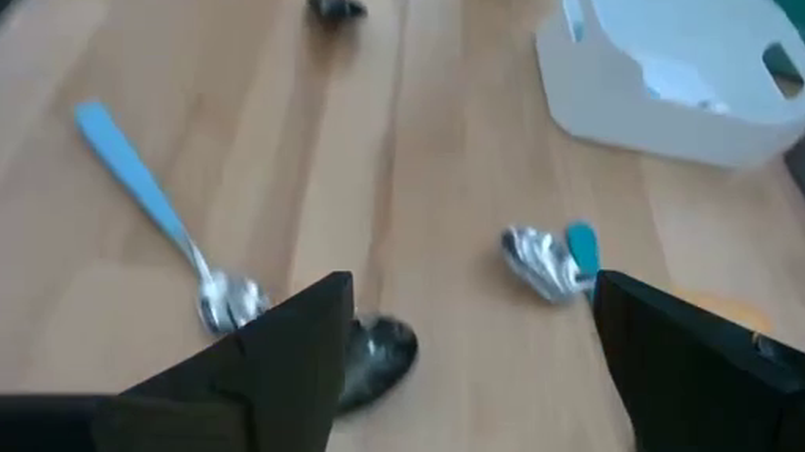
How far across, left or right, is the light-blue handle @ [114, 150] from the jaws? [cm] Tell me briefly. Answer: 16.6 cm to the left, roughly.
Check whether the blue-handled spoon @ [233, 300] sits less than 8 cm away from the jaw tips. True or false? Answer: false
How far ahead, along the approach direction, is the light-blue handle @ [114, 150] from the gripper fingers? [cm] Tell me briefly. Answer: 15.0 cm.
